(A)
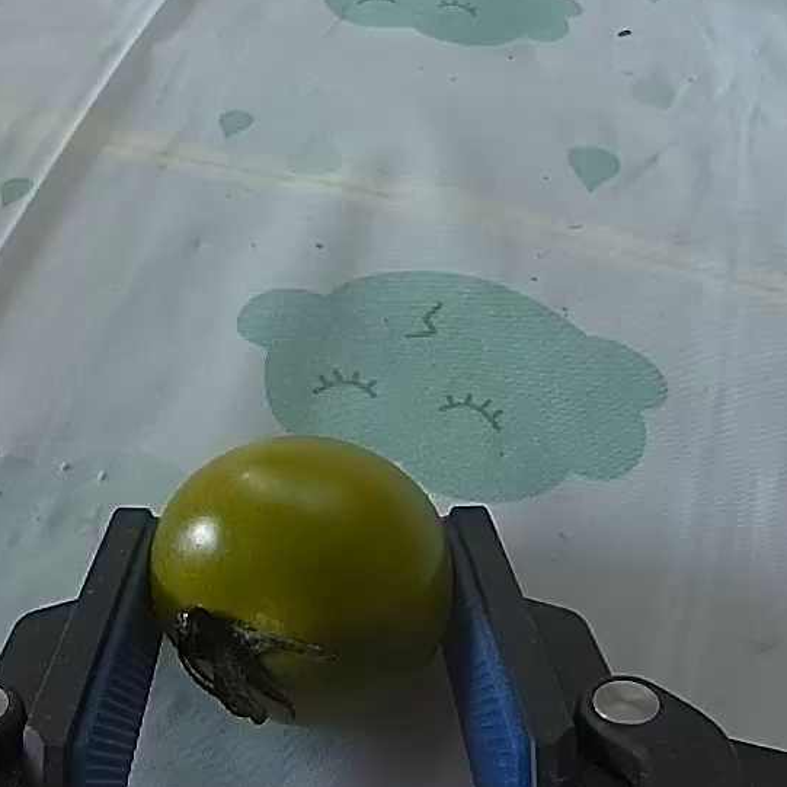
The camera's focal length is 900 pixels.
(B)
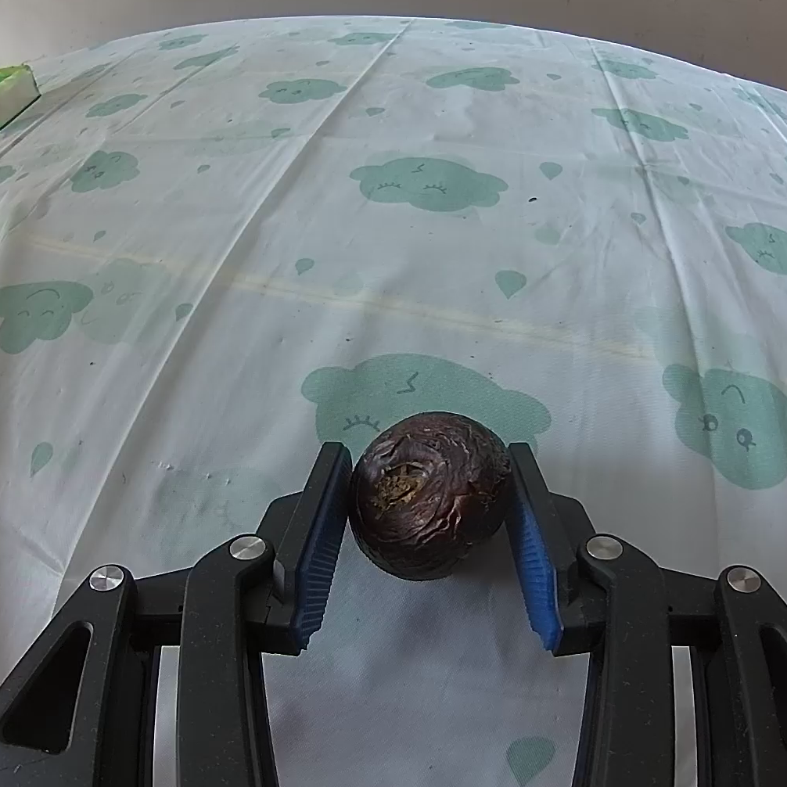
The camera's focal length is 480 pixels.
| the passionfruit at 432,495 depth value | 0.096 m. |
